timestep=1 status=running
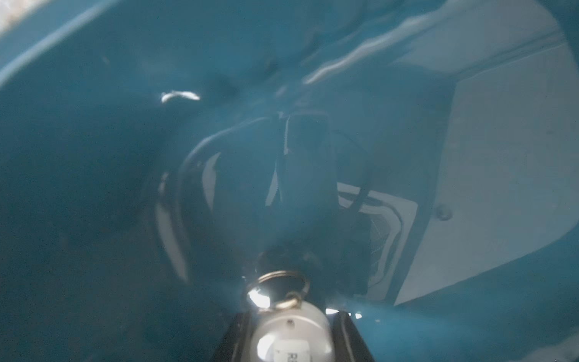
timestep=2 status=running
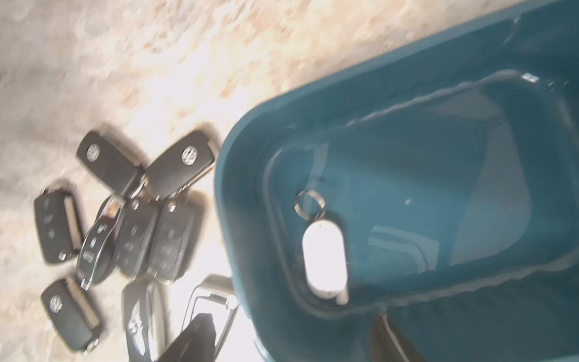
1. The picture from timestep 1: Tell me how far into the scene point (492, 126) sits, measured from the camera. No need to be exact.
0.09 m.
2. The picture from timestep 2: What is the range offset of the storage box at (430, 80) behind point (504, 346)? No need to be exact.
0.04 m.
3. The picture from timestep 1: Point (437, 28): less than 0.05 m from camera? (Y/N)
N.
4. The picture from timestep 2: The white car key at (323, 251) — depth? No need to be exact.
0.20 m.
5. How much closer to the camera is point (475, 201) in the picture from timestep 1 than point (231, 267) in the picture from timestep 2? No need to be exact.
0.06 m.
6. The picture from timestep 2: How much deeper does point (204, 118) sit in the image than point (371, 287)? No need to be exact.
0.03 m.
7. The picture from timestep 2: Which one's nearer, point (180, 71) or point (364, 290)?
Point (364, 290).
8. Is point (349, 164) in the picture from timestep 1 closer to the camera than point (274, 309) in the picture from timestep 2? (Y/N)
Y.
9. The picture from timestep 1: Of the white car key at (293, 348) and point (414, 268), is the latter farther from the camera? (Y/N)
Y.
